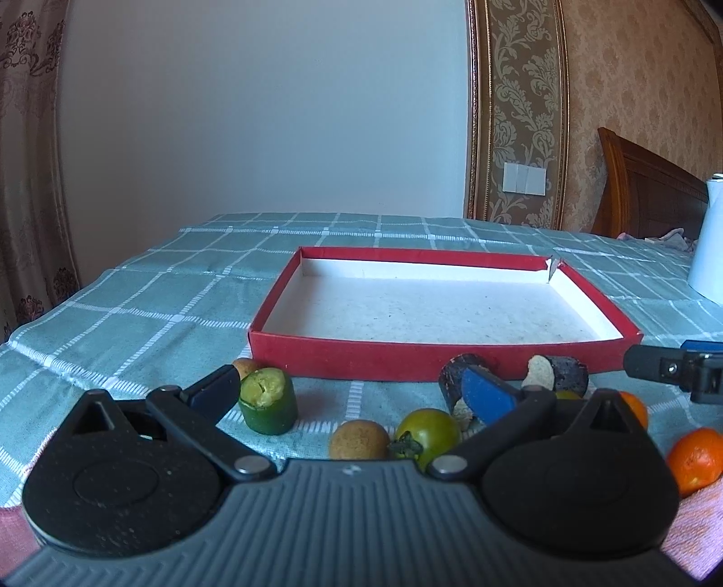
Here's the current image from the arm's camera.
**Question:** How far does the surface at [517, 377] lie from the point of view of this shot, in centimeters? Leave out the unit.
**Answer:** 21.3

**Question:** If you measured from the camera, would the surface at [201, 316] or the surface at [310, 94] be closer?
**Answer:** surface at [201, 316]

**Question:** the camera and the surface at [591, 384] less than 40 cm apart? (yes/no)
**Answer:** Yes

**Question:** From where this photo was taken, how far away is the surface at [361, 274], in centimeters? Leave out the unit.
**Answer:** 38.3

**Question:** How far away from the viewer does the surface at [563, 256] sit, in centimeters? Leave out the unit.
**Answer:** 50.6

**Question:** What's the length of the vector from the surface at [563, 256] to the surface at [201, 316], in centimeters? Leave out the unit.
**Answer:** 56.1

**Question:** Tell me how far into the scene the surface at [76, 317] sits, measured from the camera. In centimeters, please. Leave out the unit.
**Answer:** 28.3

